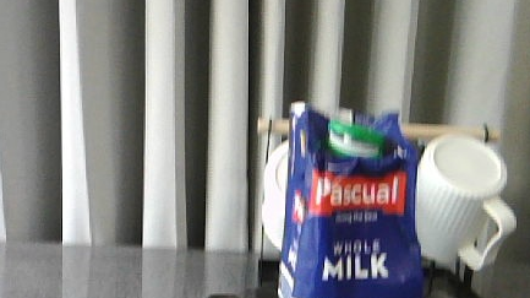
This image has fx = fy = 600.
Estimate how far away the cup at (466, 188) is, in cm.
57.2
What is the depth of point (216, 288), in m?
0.64
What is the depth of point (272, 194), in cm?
54.0
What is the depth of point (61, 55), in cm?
74.9
